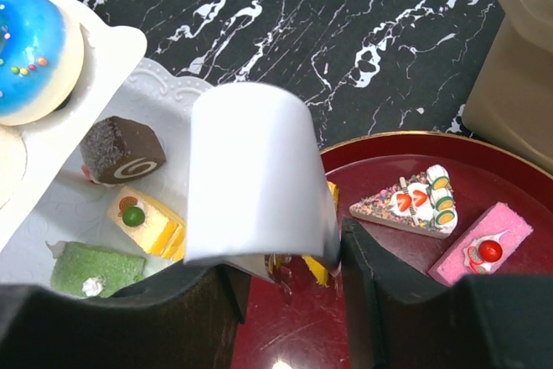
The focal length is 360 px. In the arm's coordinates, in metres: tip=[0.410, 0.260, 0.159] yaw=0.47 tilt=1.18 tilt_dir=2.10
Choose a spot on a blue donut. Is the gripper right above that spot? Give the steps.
Blue donut: at (12, 25)
Where the gripper would land: (296, 225)
Gap right in the picture ~ -0.131 m
Gap up in the picture ~ 0.095 m
Picture right, in the arm's axes = (cos(yaw), sin(yaw)) = (cos(0.47), sin(0.47)) = (0.892, 0.453)
Picture up, in the arm's axes = (-sin(yaw), cos(yaw)) = (-0.453, 0.892)
Move = gap right * picture right + gap up * picture up = -0.131 * (0.892, 0.453) + 0.095 * (-0.453, 0.892) = (-0.160, 0.025) m
New position = tip + move = (0.410, 0.260) + (-0.160, 0.025) = (0.250, 0.285) m
Distance to move = sqrt((-0.160)**2 + 0.025**2) = 0.162 m
Lined up (within 0.02 m)? 0.162 >= 0.02, so no
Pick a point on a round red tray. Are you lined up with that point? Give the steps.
Round red tray: at (292, 338)
Where the gripper would land: (296, 225)
Gap right in the picture ~ -0.030 m
Gap up in the picture ~ -0.057 m
Picture right, in the arm's axes = (cos(yaw), sin(yaw)) = (cos(0.47), sin(0.47)) = (0.892, 0.453)
Picture up, in the arm's axes = (-sin(yaw), cos(yaw)) = (-0.453, 0.892)
Move = gap right * picture right + gap up * picture up = -0.030 * (0.892, 0.453) + (-0.057) * (-0.453, 0.892) = (-0.001, -0.064) m
New position = tip + move = (0.410, 0.260) + (-0.001, -0.064) = (0.409, 0.196) m
Distance to move = sqrt((-0.001)**2 + (-0.064)**2) = 0.064 m
Lined up (within 0.02 m)? 0.064 >= 0.02, so no
